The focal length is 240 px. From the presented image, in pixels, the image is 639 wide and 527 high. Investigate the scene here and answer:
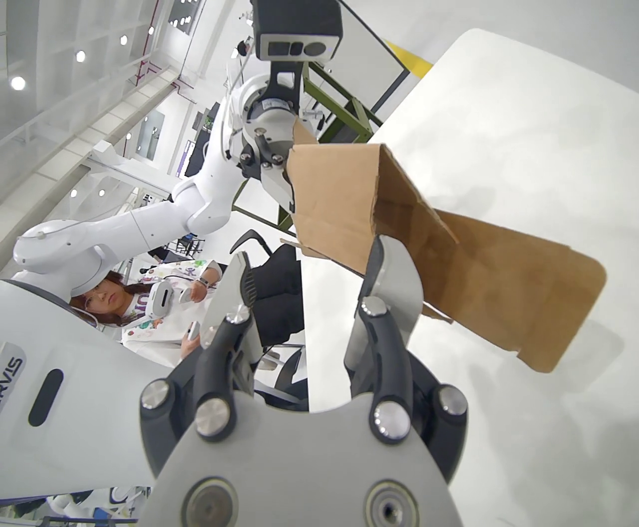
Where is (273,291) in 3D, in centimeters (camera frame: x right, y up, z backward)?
(-16.0, -15.9, -90.3)

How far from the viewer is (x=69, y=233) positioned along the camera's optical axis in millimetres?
402

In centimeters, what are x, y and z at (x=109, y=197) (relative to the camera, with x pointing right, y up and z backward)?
(-417.2, 103.2, -460.7)

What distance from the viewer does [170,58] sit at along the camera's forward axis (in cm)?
511.2

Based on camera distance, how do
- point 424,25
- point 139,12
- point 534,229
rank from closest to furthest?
point 534,229, point 424,25, point 139,12

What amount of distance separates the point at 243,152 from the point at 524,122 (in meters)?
0.338

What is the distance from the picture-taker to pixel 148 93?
16.605ft

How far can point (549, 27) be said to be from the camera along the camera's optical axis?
778 millimetres

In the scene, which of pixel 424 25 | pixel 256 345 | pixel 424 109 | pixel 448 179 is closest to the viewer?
pixel 256 345

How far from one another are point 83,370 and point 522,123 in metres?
0.685

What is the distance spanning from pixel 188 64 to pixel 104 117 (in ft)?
6.815

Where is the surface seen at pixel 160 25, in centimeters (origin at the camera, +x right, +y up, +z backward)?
(-333.5, 482.1, -468.4)

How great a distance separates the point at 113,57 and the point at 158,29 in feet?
3.892

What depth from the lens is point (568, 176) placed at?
0.224 metres

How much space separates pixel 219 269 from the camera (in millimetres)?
1106

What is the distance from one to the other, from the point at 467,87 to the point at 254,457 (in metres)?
0.498

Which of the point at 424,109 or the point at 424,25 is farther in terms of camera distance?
the point at 424,25

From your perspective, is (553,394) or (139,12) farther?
(139,12)

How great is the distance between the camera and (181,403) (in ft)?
0.213

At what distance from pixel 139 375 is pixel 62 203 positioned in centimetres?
543.1

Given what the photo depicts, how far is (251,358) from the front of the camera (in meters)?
0.079

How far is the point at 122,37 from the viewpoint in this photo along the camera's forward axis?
13.969 feet

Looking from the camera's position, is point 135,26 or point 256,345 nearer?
point 256,345
